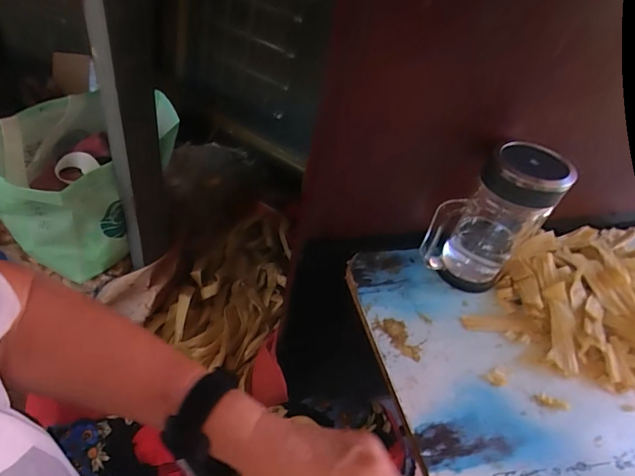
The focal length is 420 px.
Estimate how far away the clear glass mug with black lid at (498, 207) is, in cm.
44.9
